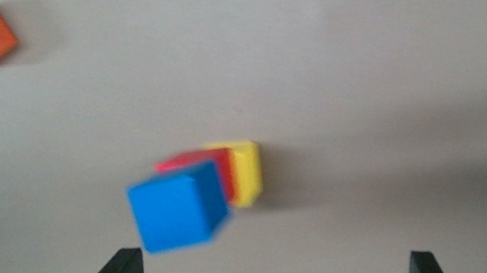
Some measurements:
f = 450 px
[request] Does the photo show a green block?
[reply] no
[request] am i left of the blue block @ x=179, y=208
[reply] no
